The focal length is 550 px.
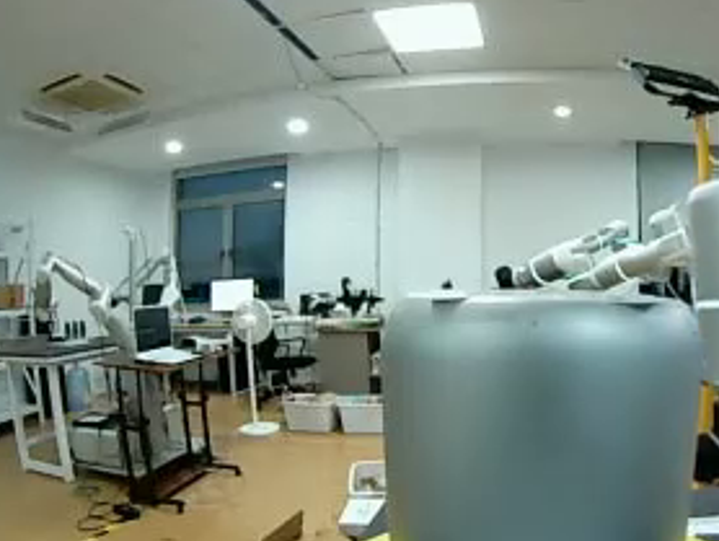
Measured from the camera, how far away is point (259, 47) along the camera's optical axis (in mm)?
3407

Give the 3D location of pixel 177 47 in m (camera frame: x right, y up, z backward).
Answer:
(-1.292, 1.443, -3.278)

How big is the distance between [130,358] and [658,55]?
144.40 inches

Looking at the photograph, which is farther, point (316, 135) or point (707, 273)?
point (316, 135)

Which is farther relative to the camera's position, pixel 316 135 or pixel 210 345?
pixel 316 135

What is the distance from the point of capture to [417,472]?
0.262 feet

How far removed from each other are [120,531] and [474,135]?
173.66 inches

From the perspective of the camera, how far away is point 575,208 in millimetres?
4809

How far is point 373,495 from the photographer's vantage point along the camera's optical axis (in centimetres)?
206.6

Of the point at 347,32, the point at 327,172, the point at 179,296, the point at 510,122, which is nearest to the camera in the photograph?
the point at 347,32

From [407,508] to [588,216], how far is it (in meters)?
5.159

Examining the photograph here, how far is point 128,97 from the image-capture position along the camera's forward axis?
3.956 m

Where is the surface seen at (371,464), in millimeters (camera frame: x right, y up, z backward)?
(25, -900, -2477)

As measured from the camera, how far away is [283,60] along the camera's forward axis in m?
3.660

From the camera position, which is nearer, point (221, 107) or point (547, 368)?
point (547, 368)

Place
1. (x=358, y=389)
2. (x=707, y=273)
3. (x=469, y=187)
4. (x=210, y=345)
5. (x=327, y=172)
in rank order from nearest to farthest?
(x=707, y=273), (x=210, y=345), (x=358, y=389), (x=469, y=187), (x=327, y=172)

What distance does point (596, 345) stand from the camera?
6.9 centimetres

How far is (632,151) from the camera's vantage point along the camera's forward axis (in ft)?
15.259

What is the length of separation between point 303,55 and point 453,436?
382.8 centimetres

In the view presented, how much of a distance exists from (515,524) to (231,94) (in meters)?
4.578

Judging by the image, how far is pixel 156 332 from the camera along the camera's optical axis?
9.084ft

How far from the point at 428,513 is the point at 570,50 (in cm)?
377.8

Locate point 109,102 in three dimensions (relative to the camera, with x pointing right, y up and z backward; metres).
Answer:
(-2.128, 1.371, -4.013)
